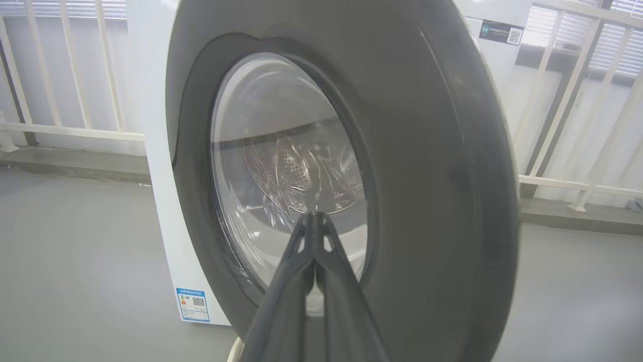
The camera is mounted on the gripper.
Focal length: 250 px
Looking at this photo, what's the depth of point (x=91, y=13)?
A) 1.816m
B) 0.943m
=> B
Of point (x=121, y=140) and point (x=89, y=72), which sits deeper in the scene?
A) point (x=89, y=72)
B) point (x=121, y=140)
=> B
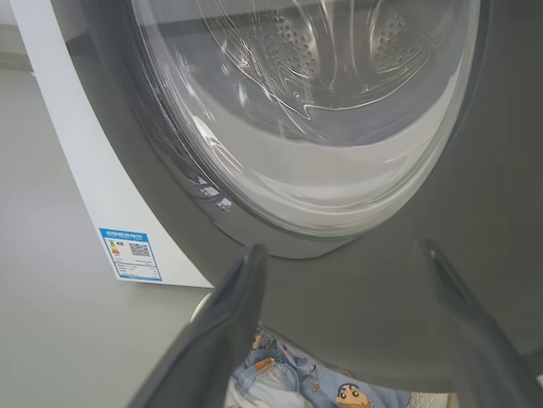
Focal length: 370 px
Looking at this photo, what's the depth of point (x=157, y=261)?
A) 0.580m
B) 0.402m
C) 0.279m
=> A
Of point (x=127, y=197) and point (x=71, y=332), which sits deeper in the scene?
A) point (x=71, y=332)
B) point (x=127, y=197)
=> A
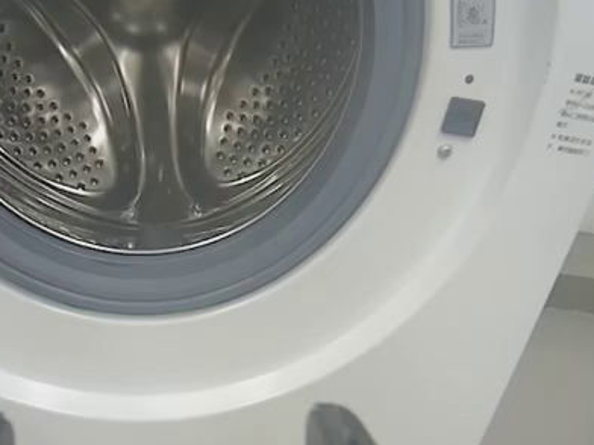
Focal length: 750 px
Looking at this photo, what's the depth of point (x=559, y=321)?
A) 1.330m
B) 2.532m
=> A
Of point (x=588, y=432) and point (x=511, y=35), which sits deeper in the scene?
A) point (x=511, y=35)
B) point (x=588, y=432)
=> B
